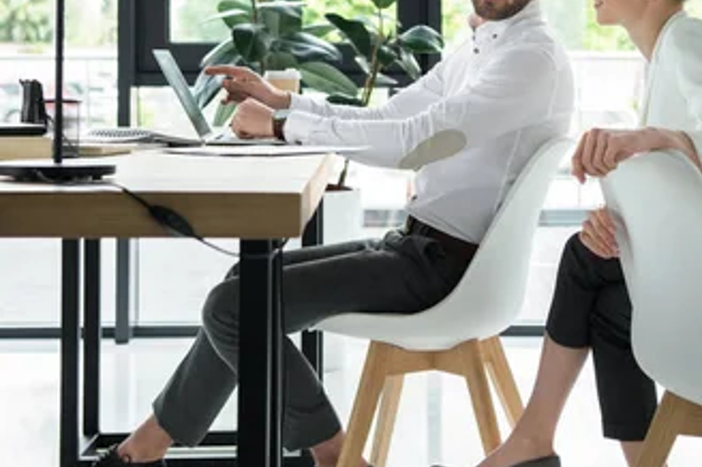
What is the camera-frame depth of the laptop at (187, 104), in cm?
289.3
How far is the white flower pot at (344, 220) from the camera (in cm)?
433.2
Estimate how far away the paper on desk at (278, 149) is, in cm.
267.6
